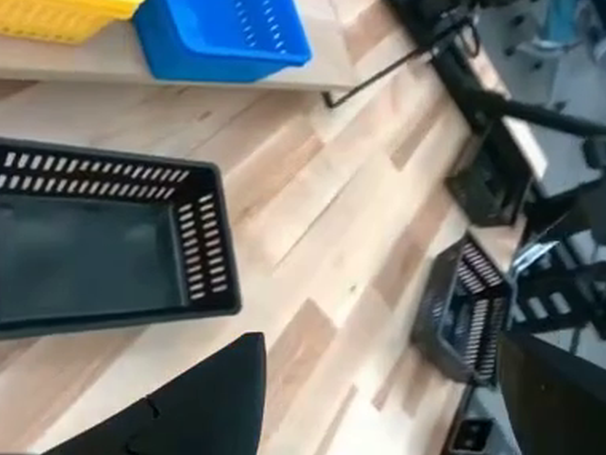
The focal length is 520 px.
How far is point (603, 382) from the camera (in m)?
0.079
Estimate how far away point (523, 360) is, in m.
0.094
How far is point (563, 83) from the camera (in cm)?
325.3
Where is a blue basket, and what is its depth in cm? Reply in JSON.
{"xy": [219, 23], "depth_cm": 41.9}
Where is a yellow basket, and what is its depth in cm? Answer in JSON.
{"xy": [55, 7], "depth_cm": 28.1}
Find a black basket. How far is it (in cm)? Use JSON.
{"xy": [101, 227], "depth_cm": 36.8}
